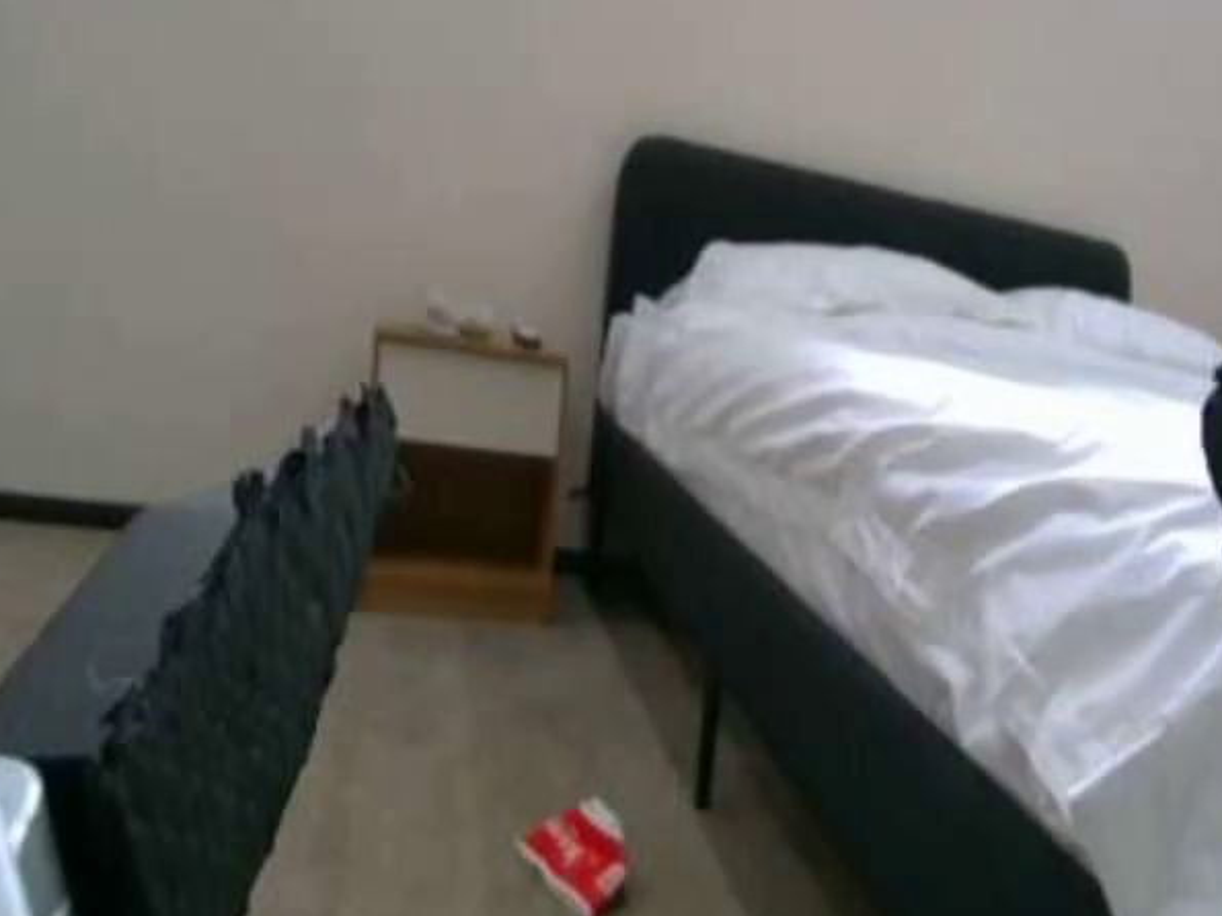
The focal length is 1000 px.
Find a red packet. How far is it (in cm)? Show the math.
Pixel: (576, 849)
Endpoints: (554, 817), (620, 894)
Size in pixels = √((620 - 554)² + (894 - 817)²) = 101 px
Real size ≈ 13.9 cm
Depth = focal length · real size / size in pixels = 1000 · 13.9 / 101 = 137.6 cm
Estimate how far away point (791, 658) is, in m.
1.208
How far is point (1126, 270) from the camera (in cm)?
288.2
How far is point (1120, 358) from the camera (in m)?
2.224
